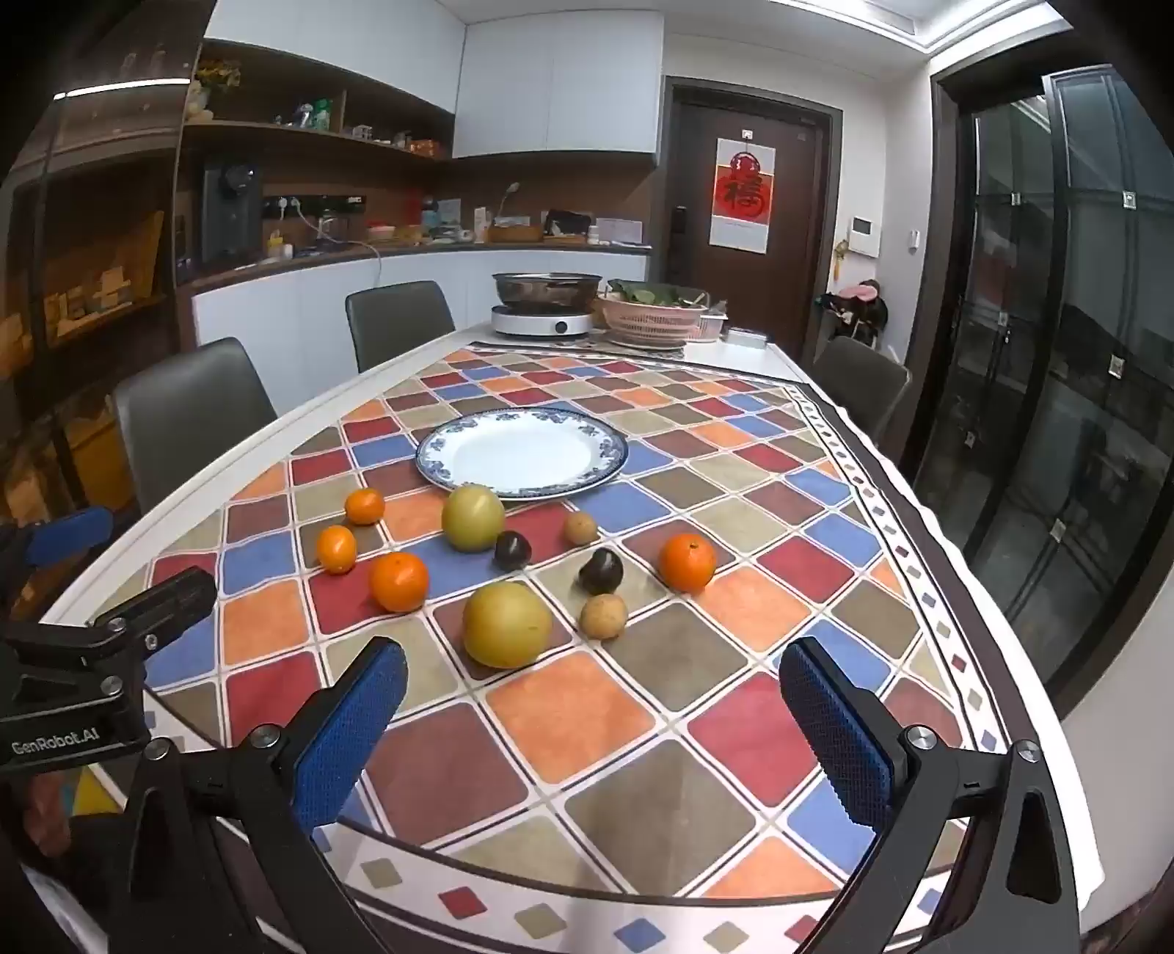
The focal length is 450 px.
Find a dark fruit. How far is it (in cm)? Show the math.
Position in the image: (601, 574)
Edge pixels: (588, 592), (617, 554)
Size in the image = sqrt((617 - 588)**2 + (592 - 554)**2) = 48 px
True size ~ 3.1 cm
Distance = focal length * true size / size in the image = 450 * 3.1 / 48 = 29.1 cm
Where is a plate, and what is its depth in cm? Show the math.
Position in the image: (519, 452)
Edge pixels: (417, 453), (627, 453)
Size in the image = 627 - 417 = 210 px
True size ~ 21.5 cm
Distance = focal length * true size / size in the image = 450 * 21.5 / 210 = 46.1 cm
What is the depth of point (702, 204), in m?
2.041
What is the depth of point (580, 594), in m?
0.300
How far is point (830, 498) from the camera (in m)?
0.441
